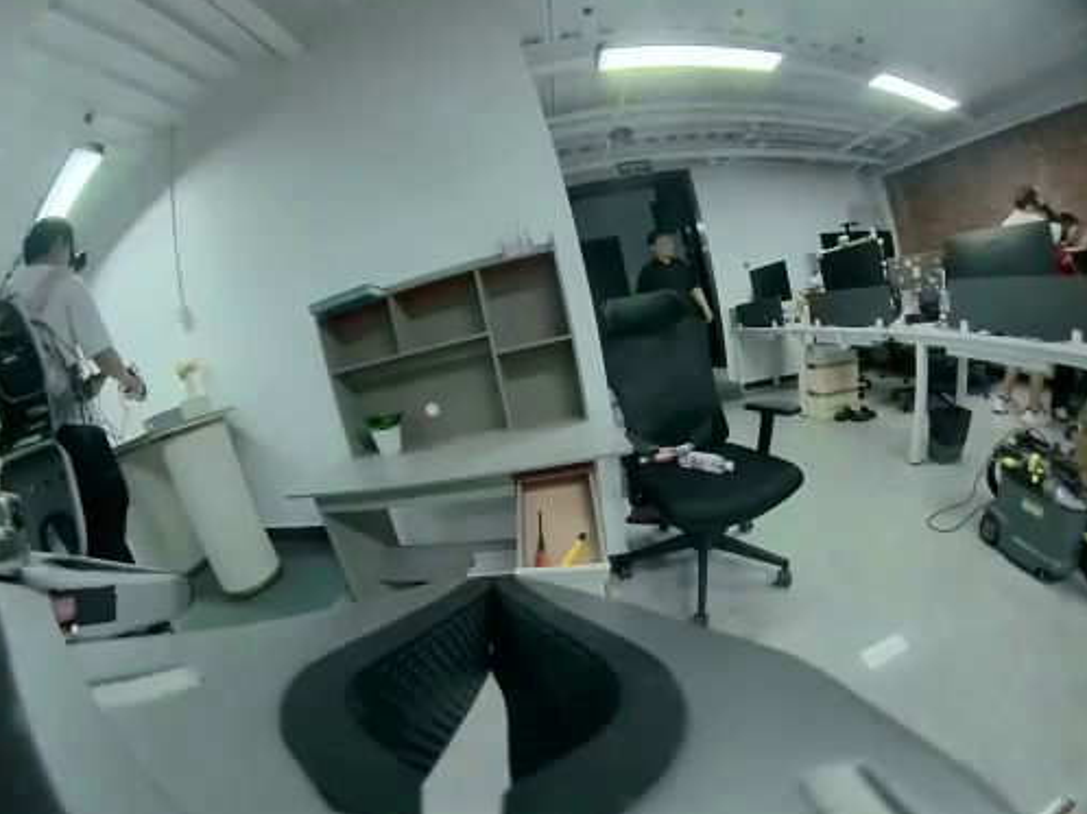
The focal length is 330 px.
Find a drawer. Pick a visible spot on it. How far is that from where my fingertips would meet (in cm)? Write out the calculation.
Where the fingertips would meet: at (477, 568), depth ≈ 10.7 cm
Drawer: at (557, 503), depth ≈ 83.7 cm
Forward = object depth - fingertip depth = 83.7 - 10.7 = 73.0 cm
Right of the fingertips ≈ 16.2 cm
Down from the fingertips ≈ 18.3 cm
Total distance = √(forward² + right² + down²) = √(73.0² + 16.2² + 18.3²) = 77.0 cm
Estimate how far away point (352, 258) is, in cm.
115.8
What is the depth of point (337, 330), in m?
1.206
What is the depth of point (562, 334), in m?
1.108
